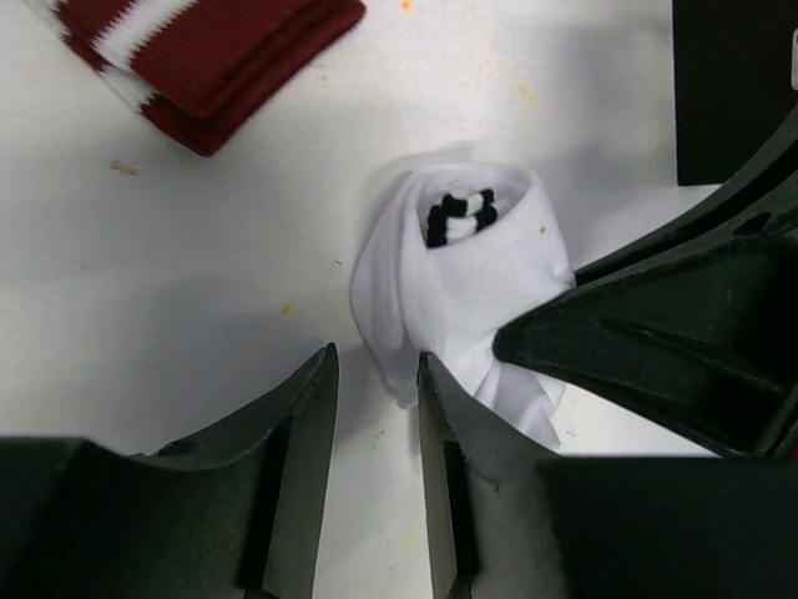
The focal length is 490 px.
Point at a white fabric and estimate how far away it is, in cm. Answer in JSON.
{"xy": [442, 300], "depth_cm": 14.4}
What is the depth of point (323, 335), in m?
0.157
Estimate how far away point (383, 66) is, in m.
0.160
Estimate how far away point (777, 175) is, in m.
0.129
